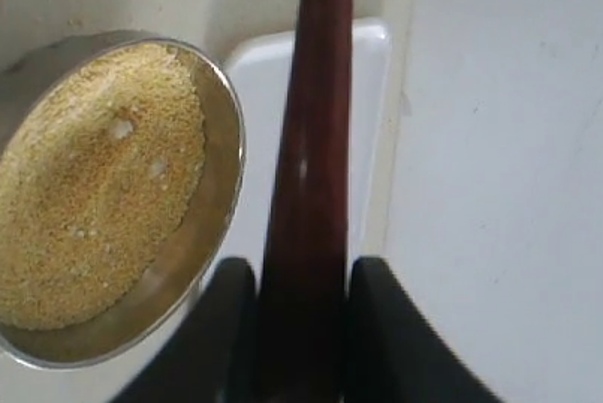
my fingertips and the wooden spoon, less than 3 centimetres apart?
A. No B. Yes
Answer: B. Yes
